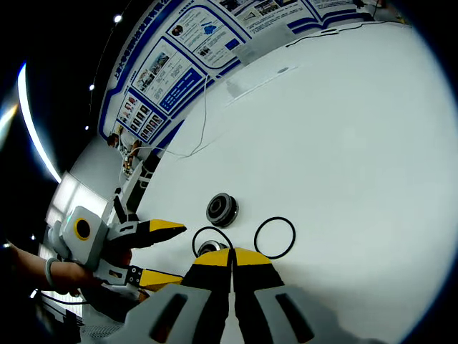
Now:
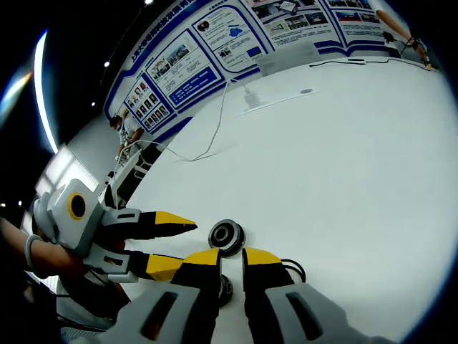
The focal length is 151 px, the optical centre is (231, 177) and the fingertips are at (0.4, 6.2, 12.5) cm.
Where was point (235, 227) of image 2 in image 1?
[228, 198]
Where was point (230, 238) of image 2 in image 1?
[223, 207]
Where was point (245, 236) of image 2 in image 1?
[238, 205]
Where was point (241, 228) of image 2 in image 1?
[233, 199]
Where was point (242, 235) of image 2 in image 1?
[234, 203]
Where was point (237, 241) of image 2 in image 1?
[231, 208]
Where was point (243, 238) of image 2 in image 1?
[235, 206]
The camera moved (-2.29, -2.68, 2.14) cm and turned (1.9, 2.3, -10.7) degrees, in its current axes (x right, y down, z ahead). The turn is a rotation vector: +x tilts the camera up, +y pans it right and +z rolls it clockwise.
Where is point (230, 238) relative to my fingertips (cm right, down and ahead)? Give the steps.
Same point in image 1: (223, 207)
Lens distortion: too large to triangulate
Depth: about 15.7 cm
Right of the camera: about -0.2 cm
Down from the camera: about 6.7 cm
Offset = (right, down, depth) - fingertips = (-0.2, 6.7, 15.7) - (0.4, 6.2, 12.5) = (-0.6, 0.5, 3.2) cm
Between the fingers? no
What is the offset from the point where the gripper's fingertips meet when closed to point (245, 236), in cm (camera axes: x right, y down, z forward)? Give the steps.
Same point in image 1: (238, 205)
Lens distortion: too large to triangulate
Depth: about 16.9 cm
Right of the camera: about 1.7 cm
Down from the camera: about 7.0 cm
Offset = (right, down, depth) - fingertips = (1.7, 7.0, 16.9) - (0.4, 6.2, 12.5) = (1.3, 0.8, 4.4) cm
Between the fingers? no
